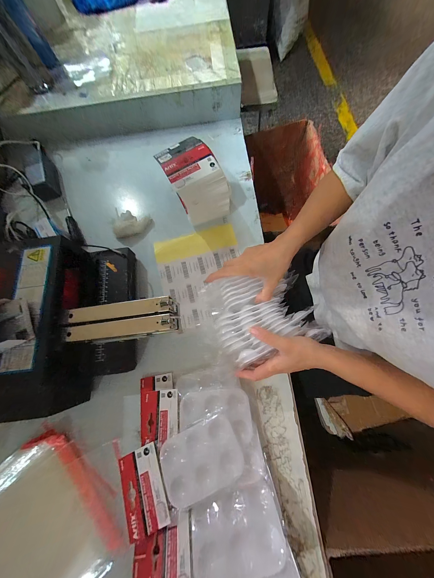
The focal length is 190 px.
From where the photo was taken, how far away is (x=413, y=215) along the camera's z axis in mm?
185

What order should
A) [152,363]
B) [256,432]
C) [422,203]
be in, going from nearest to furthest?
[422,203] → [256,432] → [152,363]

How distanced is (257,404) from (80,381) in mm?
324

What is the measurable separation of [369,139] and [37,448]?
2.360ft

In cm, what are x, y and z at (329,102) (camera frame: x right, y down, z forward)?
(88.2, -146.5, 147.2)

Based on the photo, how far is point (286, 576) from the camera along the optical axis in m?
0.237

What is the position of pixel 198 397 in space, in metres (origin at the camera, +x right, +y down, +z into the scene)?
(-0.033, 0.197, 0.341)

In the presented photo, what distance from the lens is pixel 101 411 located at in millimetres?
359

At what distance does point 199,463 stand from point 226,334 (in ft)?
0.652

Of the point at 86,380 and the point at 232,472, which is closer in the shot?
the point at 232,472

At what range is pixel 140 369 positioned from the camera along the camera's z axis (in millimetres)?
384

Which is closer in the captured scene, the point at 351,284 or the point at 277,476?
the point at 351,284

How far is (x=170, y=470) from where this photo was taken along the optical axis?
292 millimetres

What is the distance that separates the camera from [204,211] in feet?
1.438

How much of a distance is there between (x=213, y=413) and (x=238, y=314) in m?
0.176

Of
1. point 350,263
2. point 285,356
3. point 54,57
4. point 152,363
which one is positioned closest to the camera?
point 350,263

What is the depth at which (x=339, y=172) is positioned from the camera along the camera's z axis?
0.290 metres

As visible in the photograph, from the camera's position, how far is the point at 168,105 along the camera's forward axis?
1.730 feet

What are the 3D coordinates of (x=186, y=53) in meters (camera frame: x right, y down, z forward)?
(-0.093, -0.713, 0.567)

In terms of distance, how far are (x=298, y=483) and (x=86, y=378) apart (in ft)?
1.346

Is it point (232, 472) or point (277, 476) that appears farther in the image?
point (277, 476)

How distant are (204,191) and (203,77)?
1.341 feet

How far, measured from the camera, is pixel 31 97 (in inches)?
21.15
